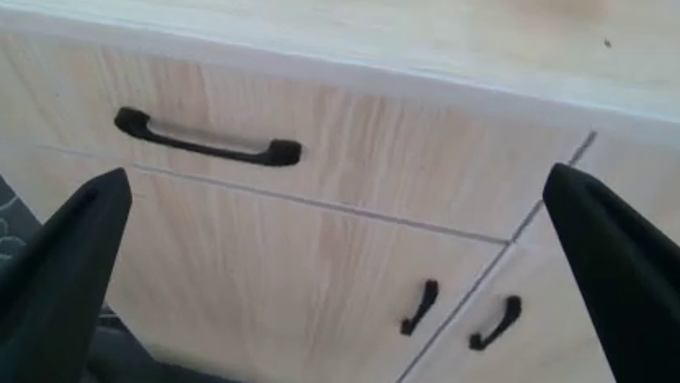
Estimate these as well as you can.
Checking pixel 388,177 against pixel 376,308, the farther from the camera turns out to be pixel 376,308.
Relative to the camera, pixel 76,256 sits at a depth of 90 mm.
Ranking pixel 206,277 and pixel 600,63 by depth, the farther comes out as pixel 206,277.
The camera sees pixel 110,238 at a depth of 104 mm.
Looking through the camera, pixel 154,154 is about 398 mm away.
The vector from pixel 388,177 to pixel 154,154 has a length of 177 mm.
